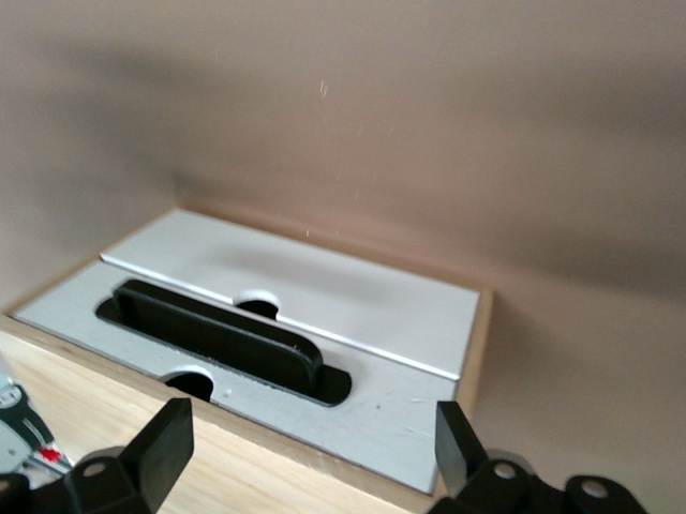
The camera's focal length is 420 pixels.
does the handle at pixel (280, 358) fall within 1.8 in of gripper tips
Options: No | Yes
Answer:
No
